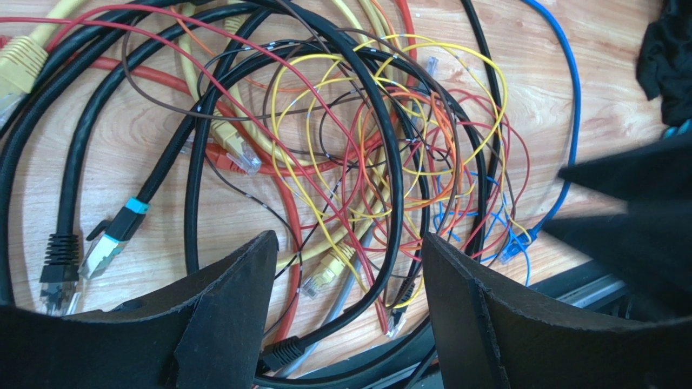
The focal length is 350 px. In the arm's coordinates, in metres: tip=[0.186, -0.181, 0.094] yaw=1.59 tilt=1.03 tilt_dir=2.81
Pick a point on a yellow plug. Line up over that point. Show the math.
Yellow plug: pixel (330, 268)
Where the gripper would land: (283, 233)
Offset right in the image ≈ 0.029 m
Offset up in the image ≈ -0.023 m
Image right, in the arm's axes = (cos(yaw), sin(yaw)) = (cos(1.59), sin(1.59)) = (-0.019, 1.000)
Image up, in the arm's axes = (-sin(yaw), cos(yaw)) = (-1.000, -0.019)
Move = offset right * image right + offset up * image up = 0.029 * (-0.019, 1.000) + (-0.023) * (-1.000, -0.019) = (0.022, 0.029) m
Goal = tip + move = (0.186, -0.181) + (0.022, 0.029) = (0.208, -0.152) m
Distance to move = sqrt(0.022^2 + 0.029^2) = 0.036 m
Lined up already (within 0.02 m)? 0.036 >= 0.02, so no
